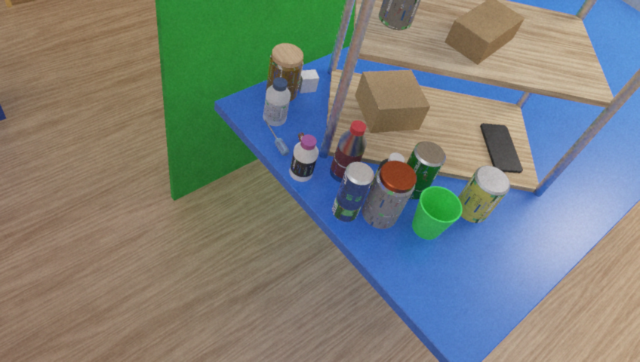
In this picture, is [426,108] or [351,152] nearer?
[351,152]

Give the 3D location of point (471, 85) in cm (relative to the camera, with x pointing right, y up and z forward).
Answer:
(40.3, 25.4, 136.3)

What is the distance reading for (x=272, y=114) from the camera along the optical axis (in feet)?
3.667

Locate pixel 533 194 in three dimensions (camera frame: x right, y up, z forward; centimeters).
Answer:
(48.7, -3.0, 116.5)

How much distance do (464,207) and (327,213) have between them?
28.6 cm

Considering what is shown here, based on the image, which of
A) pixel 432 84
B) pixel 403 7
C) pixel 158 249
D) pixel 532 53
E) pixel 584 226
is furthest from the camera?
pixel 158 249

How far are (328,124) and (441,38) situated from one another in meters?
0.272

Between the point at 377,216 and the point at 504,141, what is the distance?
43.3 centimetres

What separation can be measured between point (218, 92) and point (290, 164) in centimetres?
53.8

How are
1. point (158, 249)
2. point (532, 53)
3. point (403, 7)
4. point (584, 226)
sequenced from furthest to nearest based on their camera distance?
point (158, 249) > point (584, 226) > point (532, 53) > point (403, 7)

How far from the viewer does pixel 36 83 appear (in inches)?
76.31

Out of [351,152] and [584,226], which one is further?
[584,226]

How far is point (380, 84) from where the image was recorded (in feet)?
3.798

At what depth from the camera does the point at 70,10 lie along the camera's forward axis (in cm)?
221.7

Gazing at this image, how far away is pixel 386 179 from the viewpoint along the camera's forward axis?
36.59 inches

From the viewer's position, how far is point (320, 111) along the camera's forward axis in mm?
1201

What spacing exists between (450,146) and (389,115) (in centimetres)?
17.4

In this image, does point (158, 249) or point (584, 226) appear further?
point (158, 249)

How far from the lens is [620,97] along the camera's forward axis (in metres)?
0.926

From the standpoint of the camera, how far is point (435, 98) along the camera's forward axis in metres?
1.285

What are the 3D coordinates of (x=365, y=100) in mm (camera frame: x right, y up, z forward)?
(105, 185, 1175)

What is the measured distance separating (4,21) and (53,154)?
0.762 m

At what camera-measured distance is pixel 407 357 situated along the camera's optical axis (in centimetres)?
155.6
